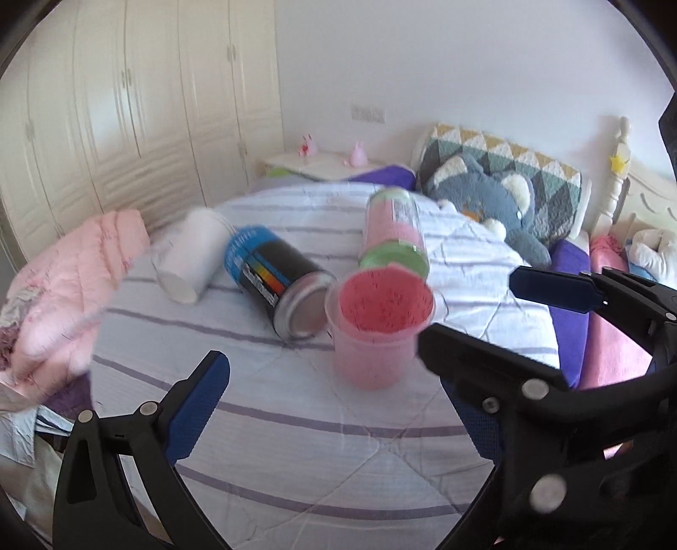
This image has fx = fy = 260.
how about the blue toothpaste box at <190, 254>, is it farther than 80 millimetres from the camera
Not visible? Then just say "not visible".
not visible
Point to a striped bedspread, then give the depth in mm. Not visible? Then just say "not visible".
<296, 423>, 159 millimetres
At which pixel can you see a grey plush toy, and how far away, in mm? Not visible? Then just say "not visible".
<499, 203>, 686 millimetres
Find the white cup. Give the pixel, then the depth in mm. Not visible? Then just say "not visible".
<191, 258>, 239 millimetres
